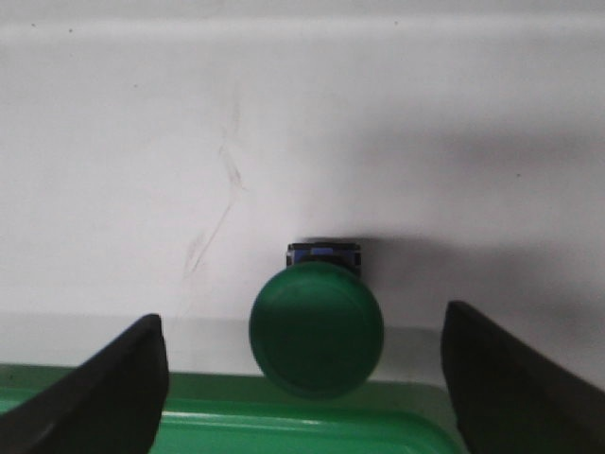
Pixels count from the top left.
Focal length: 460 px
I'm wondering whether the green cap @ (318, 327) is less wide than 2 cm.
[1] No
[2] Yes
1
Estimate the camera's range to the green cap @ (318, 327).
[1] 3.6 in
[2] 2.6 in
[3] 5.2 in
3
